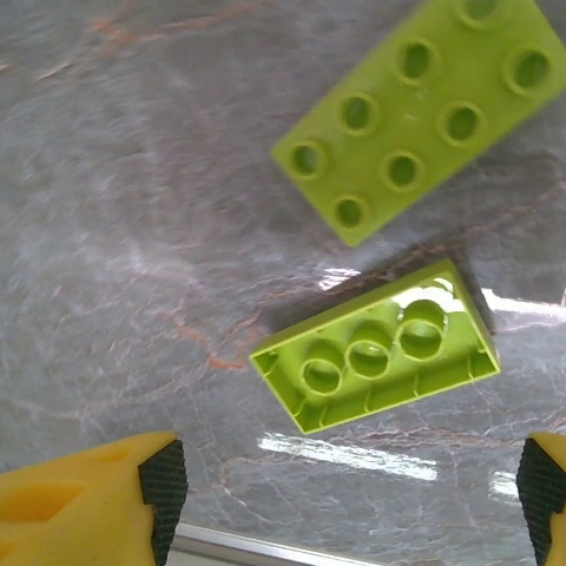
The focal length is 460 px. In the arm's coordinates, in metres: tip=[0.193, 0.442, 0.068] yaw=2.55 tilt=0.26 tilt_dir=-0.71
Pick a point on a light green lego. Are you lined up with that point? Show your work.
Light green lego: at (410, 341)
Where the gripper would land: (385, 354)
Gap right in the picture ≈ 0.006 m
Gap up in the picture ≈ 0.003 m
Picture right, in the arm's axes = (cos(yaw), sin(yaw)) = (cos(2.55), sin(2.55)) = (-0.830, 0.558)
Picture up, in the arm's axes = (-sin(yaw), cos(yaw)) = (-0.558, -0.830)
Move = gap right · picture right + gap up · picture up = 0.006 · (-0.830, 0.558) + 0.003 · (-0.558, -0.830) = (-0.007, 0.001) m
Target = tip + move = (0.193, 0.442) + (-0.007, 0.001) = (0.186, 0.443) m
Length of the move = √((-0.007)² + 0.001²) = 0.007 m
Lined up (within 0.02 m)? 0.007 < 0.02, so yes
